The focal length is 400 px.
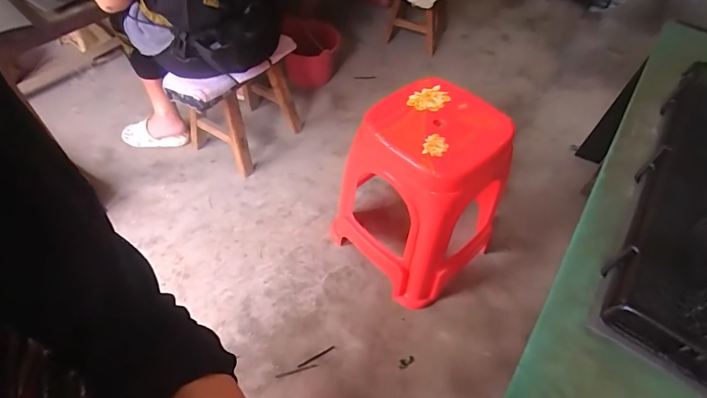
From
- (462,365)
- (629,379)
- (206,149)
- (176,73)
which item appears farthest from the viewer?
(206,149)

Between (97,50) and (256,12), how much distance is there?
44.05 inches

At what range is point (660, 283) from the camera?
463 millimetres

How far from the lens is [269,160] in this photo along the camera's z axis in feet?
5.152

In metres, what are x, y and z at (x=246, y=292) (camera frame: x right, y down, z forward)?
(-0.315, 0.276, 1.187)

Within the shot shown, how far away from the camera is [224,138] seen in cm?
140.6

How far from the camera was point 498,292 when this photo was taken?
1153 millimetres

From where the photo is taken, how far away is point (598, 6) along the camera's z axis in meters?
2.109

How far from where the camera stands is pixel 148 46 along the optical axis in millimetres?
1122

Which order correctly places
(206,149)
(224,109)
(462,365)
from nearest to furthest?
(462,365) → (224,109) → (206,149)

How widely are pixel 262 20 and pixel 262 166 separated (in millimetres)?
520

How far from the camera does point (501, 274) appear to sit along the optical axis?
119.7cm

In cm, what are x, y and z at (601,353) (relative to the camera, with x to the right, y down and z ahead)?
(29.7, 18.5, 48.2)

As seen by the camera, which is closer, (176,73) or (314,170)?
(176,73)

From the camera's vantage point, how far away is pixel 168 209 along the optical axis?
53.63 inches

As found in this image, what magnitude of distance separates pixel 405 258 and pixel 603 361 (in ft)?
1.983

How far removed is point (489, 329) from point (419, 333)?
0.191 m

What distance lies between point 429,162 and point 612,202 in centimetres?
35.6

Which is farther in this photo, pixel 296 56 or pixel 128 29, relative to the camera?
pixel 296 56

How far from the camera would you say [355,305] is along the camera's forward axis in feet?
3.783

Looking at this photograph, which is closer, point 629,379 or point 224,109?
point 629,379

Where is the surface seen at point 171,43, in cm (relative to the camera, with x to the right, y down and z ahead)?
(-48.1, -41.2, 106.2)

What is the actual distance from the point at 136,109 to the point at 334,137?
89.4cm
